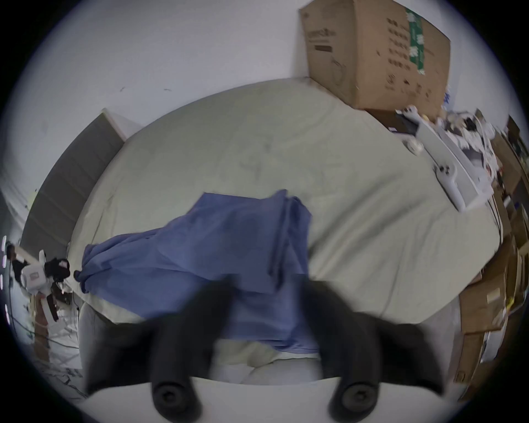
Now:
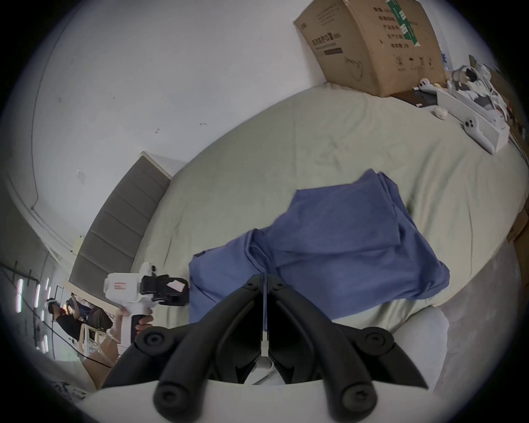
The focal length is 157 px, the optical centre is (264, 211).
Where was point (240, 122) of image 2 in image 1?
[205, 95]
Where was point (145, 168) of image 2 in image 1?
[101, 126]
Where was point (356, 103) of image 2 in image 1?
[321, 107]
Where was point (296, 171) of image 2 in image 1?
[217, 168]
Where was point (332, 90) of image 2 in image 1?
[307, 86]
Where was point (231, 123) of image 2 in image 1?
[196, 94]
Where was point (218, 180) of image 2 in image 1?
[154, 158]
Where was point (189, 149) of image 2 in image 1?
[148, 113]
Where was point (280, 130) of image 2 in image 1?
[230, 115]
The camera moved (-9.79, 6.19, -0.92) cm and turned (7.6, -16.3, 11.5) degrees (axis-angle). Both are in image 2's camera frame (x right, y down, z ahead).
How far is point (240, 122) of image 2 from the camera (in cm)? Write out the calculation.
Same point in image 1: (205, 95)
Lens distortion: too large to triangulate
Depth by eye ≈ 100.6 cm
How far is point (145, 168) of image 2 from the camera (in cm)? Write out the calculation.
Same point in image 1: (101, 126)
Lens distortion: too large to triangulate
Depth by eye ≈ 100.6 cm
